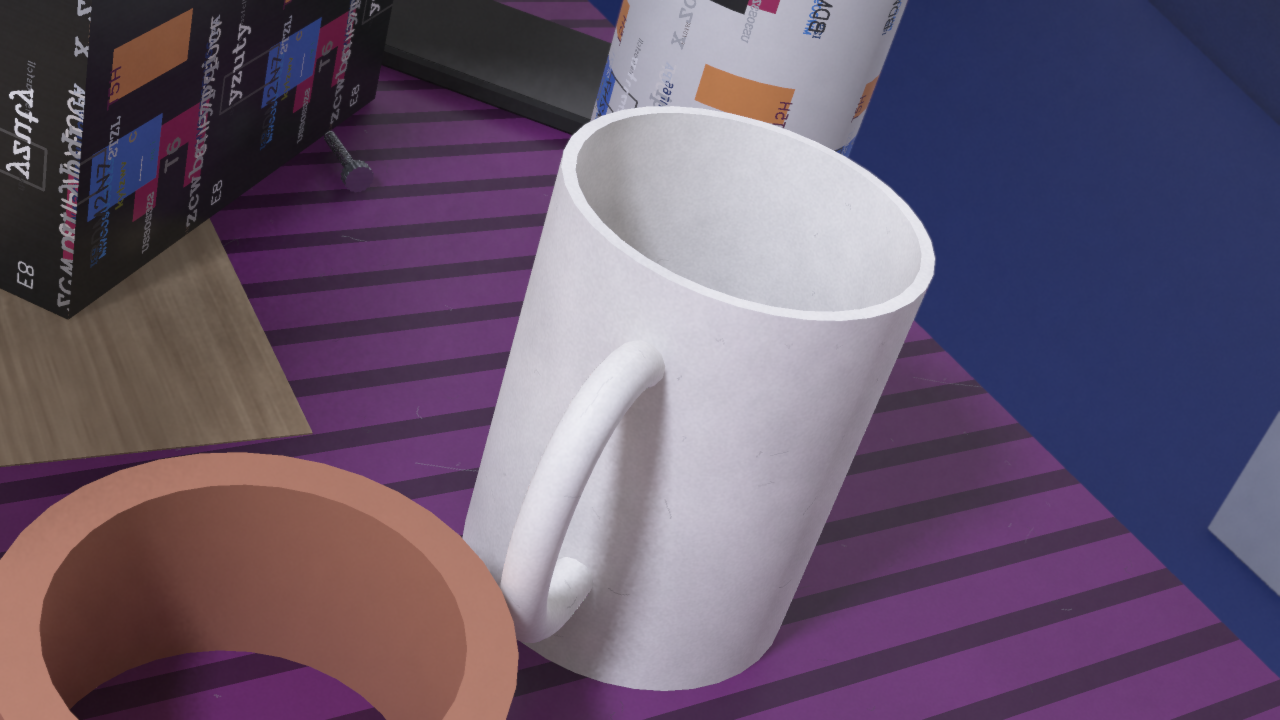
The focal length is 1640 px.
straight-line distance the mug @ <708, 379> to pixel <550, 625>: 6.3 cm
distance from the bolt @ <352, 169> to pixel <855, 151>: 218.5 cm
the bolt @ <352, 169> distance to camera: 51.1 cm
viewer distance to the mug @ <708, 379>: 32.6 cm
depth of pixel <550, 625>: 34.2 cm
